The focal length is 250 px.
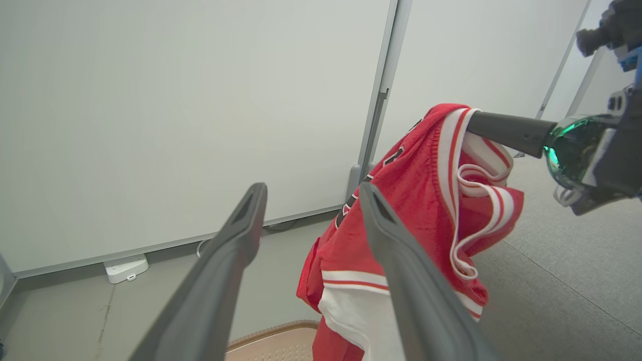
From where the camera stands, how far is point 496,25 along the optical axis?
87.1cm

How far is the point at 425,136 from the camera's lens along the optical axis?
20.2cm

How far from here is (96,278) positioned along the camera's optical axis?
2.053 ft

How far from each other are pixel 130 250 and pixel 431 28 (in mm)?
1079

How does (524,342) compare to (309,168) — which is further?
(309,168)

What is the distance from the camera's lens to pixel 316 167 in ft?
2.623

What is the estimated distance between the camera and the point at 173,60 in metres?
0.496

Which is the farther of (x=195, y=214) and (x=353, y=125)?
(x=353, y=125)

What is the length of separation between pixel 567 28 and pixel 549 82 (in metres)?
0.260

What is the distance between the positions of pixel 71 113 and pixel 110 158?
109mm

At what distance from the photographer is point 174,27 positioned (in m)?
0.474

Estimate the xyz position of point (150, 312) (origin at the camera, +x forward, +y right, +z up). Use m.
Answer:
(0.568, -0.405, -0.334)

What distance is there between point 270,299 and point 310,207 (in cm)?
32.2

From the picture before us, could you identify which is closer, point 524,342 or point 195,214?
point 524,342

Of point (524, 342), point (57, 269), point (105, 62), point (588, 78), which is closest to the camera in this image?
point (524, 342)

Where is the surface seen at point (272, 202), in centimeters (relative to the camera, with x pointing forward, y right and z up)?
(76.6, -14.9, -9.4)

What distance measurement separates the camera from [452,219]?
0.616ft

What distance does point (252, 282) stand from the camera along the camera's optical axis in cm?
68.2

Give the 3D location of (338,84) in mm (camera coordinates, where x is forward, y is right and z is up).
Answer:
(702, 53, 253)

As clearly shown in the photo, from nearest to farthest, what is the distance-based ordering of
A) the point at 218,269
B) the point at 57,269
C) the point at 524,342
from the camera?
the point at 218,269 → the point at 524,342 → the point at 57,269

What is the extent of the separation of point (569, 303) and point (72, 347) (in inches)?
35.44

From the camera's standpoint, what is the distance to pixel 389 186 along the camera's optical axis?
0.217 meters

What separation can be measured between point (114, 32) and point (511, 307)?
32.73 inches
